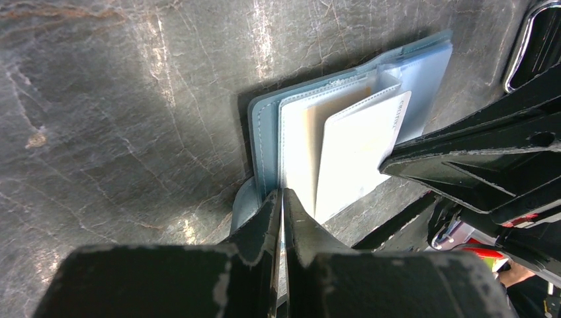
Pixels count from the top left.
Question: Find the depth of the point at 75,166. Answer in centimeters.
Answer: 8.8 cm

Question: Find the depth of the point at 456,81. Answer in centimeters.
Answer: 25.0 cm

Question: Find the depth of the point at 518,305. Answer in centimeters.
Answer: 121.1 cm

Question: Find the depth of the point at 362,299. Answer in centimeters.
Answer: 3.0 cm

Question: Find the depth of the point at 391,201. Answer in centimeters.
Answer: 27.7 cm

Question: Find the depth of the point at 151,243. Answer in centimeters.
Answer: 11.8 cm

